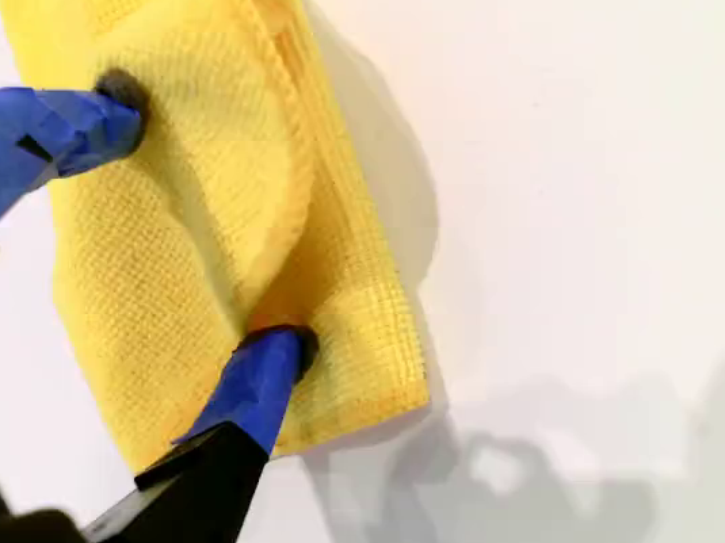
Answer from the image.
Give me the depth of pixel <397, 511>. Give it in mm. Close to 156 mm.
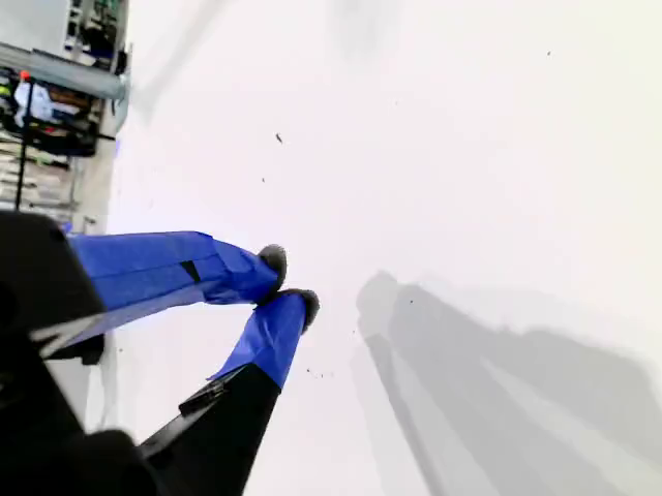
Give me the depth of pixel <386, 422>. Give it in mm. Close to 157 mm.
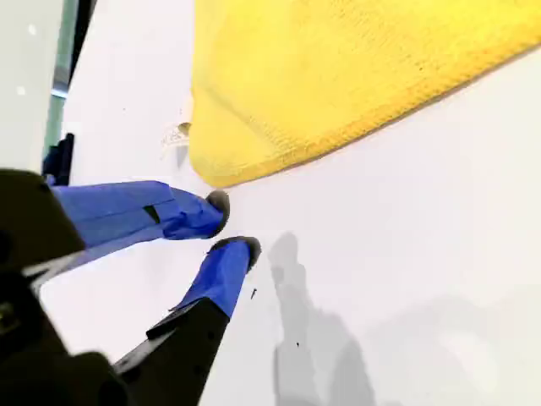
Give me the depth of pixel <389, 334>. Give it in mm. Close to 115 mm.
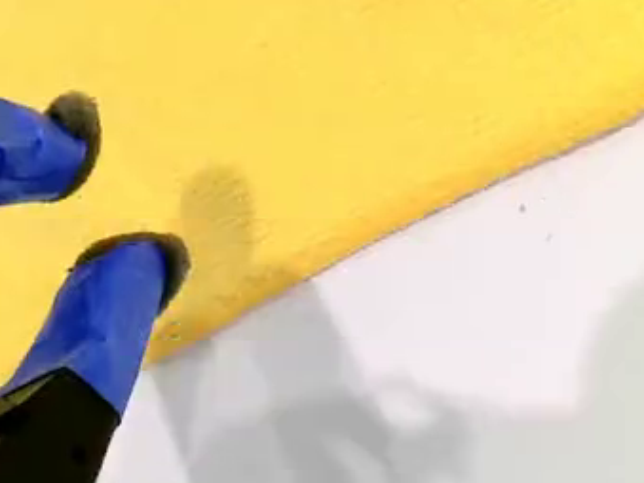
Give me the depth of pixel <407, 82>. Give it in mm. Close to 156 mm.
